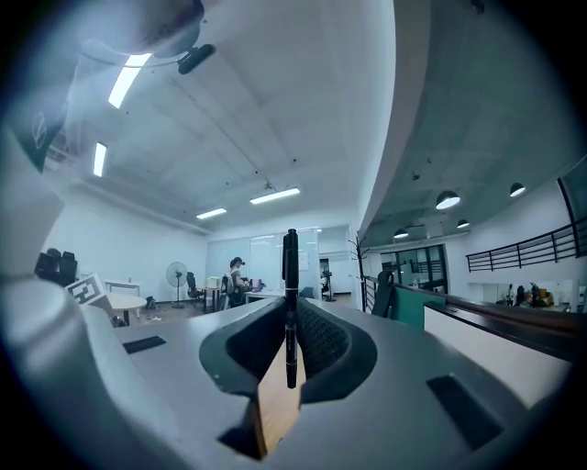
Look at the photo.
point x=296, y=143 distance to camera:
9.0 ft
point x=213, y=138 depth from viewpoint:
8.0 ft
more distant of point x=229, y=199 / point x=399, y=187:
Point x=229, y=199
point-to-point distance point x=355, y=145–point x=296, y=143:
4.3 ft
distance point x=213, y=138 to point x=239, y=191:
6.6 ft
